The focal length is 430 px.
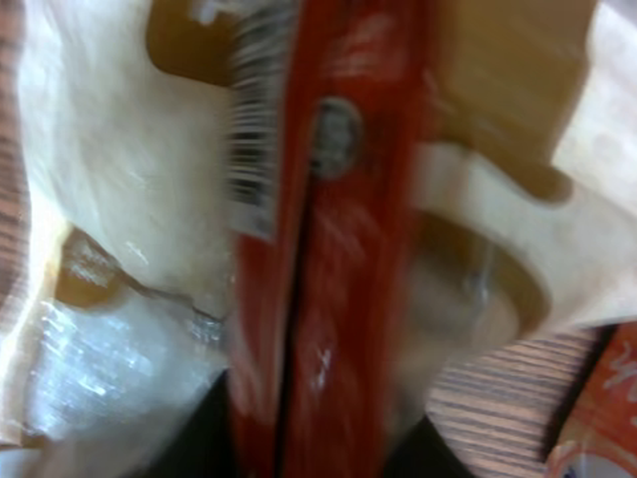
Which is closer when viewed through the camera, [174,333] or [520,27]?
[520,27]

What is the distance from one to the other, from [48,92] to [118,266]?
0.05 metres

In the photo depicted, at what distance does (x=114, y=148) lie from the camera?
0.11 metres

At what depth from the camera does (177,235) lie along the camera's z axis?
0.12 metres

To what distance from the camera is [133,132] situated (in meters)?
0.11

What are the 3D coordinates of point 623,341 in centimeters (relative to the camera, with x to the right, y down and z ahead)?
(7.9, 2.7, 11.4)

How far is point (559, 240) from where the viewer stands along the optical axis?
0.374ft

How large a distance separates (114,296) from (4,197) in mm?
39

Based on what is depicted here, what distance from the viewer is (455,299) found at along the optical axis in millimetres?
118

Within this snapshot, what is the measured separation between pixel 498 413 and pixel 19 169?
0.15 metres

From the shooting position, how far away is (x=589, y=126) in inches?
4.19

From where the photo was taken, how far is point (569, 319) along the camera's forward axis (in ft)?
0.39

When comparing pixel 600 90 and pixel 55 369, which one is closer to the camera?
pixel 600 90

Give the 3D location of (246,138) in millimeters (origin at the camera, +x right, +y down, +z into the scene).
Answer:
(-18, -25, 107)

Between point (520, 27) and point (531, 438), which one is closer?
point (520, 27)

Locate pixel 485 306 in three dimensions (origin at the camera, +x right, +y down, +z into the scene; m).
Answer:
(0.045, 0.018, 0.119)

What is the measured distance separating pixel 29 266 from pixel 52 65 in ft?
0.18

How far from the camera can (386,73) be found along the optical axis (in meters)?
0.10

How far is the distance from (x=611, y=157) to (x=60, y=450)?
0.578 feet

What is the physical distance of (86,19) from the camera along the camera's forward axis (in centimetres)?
10.1

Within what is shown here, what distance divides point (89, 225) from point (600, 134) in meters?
0.13
